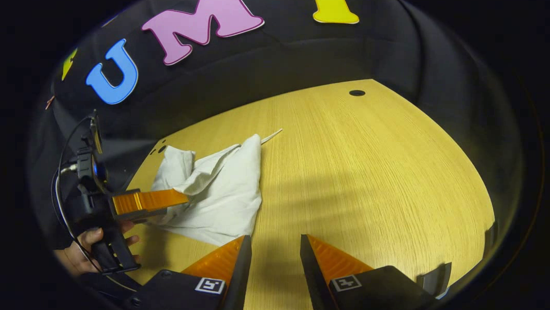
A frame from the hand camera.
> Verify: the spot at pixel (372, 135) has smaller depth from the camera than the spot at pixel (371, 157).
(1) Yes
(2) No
2
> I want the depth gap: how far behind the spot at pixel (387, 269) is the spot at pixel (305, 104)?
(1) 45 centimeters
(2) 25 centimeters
1
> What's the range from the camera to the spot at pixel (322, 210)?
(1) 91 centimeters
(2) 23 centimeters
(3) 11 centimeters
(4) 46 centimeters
2
